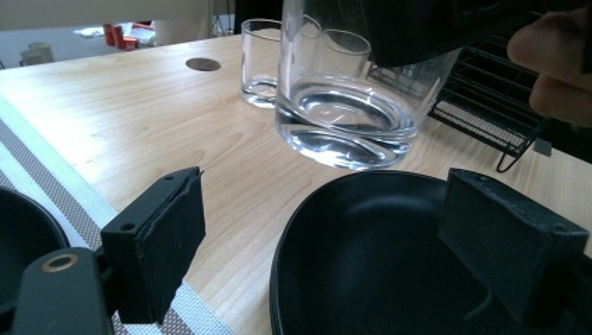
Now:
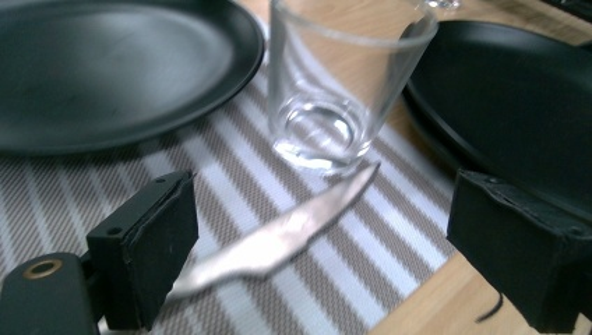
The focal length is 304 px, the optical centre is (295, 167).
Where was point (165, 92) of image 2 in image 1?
out of view
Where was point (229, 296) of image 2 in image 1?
out of view
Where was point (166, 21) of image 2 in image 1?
out of view
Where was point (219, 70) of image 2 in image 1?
out of view
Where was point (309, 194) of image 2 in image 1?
out of view
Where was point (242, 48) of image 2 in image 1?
hidden
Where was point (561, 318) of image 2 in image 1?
on the gripper
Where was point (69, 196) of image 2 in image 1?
out of view
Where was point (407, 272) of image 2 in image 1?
out of view
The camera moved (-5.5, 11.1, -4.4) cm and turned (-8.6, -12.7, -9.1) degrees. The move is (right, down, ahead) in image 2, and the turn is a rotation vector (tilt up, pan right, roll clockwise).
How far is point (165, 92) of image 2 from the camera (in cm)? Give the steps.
In image 1: out of view, so can't triangulate
Estimated depth ≈ 19.6 cm
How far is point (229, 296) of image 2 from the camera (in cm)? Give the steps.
In image 1: out of view, so can't triangulate
Estimated depth ≈ 12.7 cm
